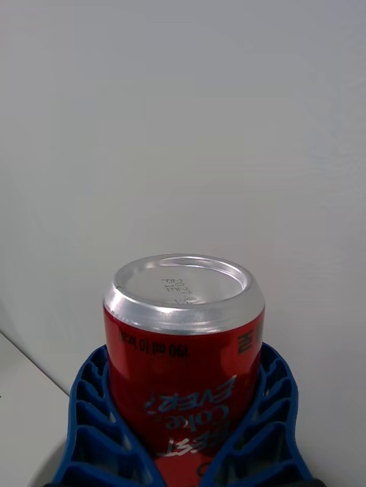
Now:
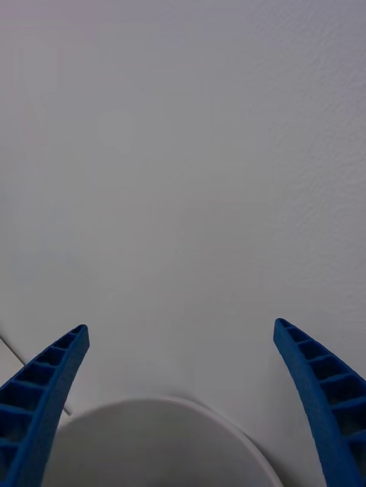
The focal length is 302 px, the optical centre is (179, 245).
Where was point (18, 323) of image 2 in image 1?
[37, 337]
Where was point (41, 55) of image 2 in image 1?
[40, 93]
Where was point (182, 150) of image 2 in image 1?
[170, 170]
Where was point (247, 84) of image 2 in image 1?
[217, 113]
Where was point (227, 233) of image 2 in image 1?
[215, 239]
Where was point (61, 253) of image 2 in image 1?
[72, 268]
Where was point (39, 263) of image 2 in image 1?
[52, 279]
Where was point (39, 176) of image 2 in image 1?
[46, 200]
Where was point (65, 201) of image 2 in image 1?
[72, 221]
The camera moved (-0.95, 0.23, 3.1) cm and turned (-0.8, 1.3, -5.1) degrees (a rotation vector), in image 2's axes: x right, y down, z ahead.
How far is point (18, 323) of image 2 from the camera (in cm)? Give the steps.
Same point in image 1: (37, 337)
Lens distortion: small
With the camera's turn undone = (37, 337) rotated by (0.8, -1.3, 5.1) degrees = (22, 320)
Parallax in x = 22 - 18 = 4 px, too small to triangulate
Depth by eye ≈ 54.1 cm
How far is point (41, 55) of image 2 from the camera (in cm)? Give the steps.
Same point in image 1: (40, 93)
Lens distortion: too large to triangulate
Depth by eye ≈ 29.7 cm
